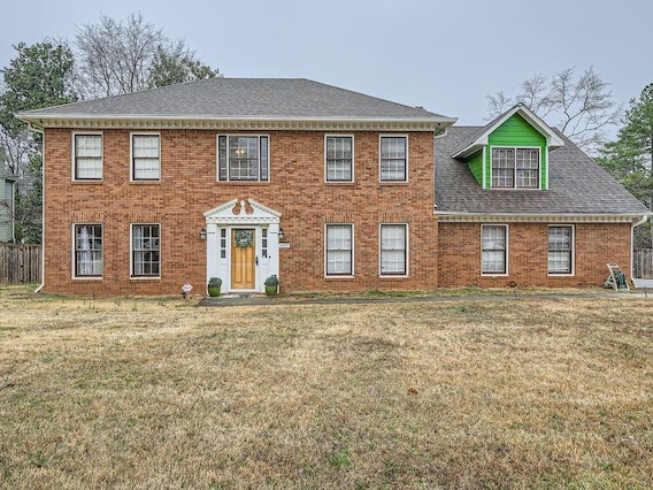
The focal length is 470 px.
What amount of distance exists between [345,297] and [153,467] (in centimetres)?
1083

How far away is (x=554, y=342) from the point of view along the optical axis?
24.2 feet

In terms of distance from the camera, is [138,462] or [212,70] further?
[212,70]

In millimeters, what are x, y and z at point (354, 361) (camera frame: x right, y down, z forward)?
(365, 1512, 6122)

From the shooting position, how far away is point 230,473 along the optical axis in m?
3.15

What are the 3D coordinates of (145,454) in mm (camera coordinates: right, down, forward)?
(-1306, 1513, 3405)

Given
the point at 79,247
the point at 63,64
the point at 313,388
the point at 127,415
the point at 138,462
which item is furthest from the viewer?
the point at 63,64

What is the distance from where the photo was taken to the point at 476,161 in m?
17.7

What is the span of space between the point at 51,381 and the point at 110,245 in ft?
34.9

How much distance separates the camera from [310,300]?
1328 cm

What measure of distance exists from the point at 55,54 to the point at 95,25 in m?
3.32

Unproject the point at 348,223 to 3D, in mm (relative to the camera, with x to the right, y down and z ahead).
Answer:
(736, -697, 15510)

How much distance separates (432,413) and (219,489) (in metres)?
2.07

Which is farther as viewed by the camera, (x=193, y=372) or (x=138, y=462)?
(x=193, y=372)

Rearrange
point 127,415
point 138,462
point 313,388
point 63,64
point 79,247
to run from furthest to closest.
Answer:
point 63,64 → point 79,247 → point 313,388 → point 127,415 → point 138,462

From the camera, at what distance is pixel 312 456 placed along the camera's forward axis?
3.40 metres

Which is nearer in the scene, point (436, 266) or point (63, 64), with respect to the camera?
point (436, 266)

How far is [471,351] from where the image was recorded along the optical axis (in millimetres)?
6700

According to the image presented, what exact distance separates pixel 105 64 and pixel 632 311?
32.8 m

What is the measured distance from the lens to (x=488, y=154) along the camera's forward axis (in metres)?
17.0

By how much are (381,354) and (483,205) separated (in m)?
11.3

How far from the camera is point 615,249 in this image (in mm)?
16665

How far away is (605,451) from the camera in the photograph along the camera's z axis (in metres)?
3.50
